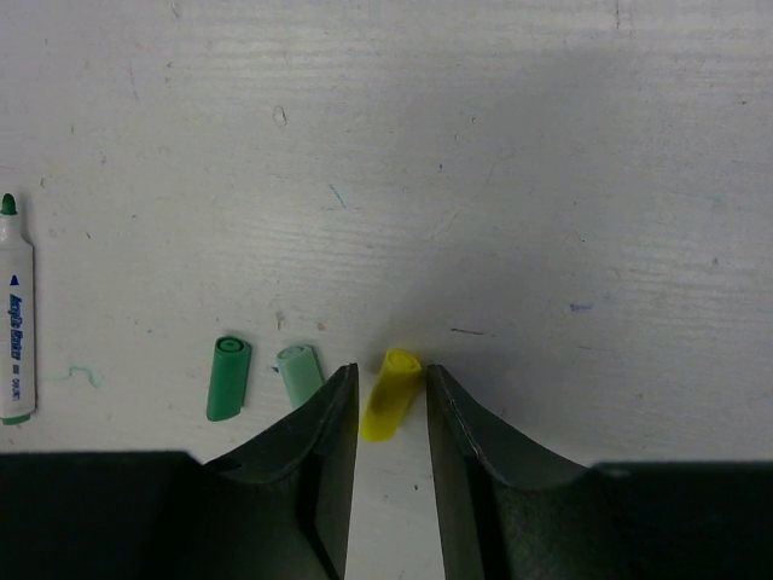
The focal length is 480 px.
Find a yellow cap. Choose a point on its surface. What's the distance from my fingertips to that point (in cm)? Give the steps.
Where the fingertips would meet: at (391, 354), depth ≈ 14.9 cm
Yellow cap: at (399, 383), depth ≈ 14.8 cm
Forward = object depth − fingertip depth = 14.8 − 14.9 = -0.1 cm
Right of the fingertips ≈ 0.2 cm
Down from the fingertips ≈ 0.9 cm
Straight-line distance = √(forward² + right² + down²) = √((-0.1)² + 0.2² + 0.9²) = 0.9 cm
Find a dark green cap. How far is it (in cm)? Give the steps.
Pixel: (232, 351)
Opposite edges: (210, 377), (246, 382)
Apparent size = √((246 − 210)² + (382 − 377)²) = 36 px
Physical size ≈ 1.2 cm
Depth = focal length × physical size / apparent size = 480 × 1.2 / 36 = 16.0 cm
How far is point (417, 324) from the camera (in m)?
0.147
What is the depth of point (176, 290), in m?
0.169
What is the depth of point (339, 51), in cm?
12.4
